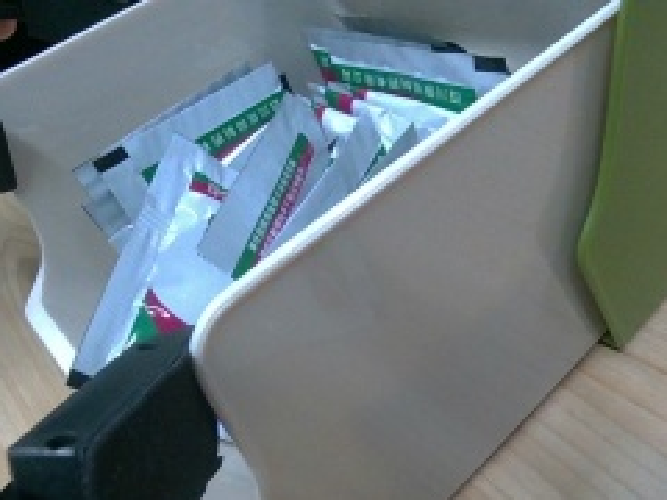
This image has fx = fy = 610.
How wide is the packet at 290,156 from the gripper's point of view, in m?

roughly 0.018 metres

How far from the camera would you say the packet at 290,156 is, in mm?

roughly 185 millimetres

